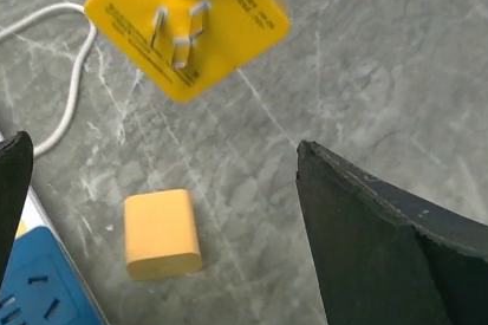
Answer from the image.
To push the yellow cube adapter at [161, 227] off the nearer of the photo's left and right edges, which side of it do I poke, left or right?
Right
If this photo were cropped to just its left half, would most of the yellow cube adapter survive the crop?
Yes
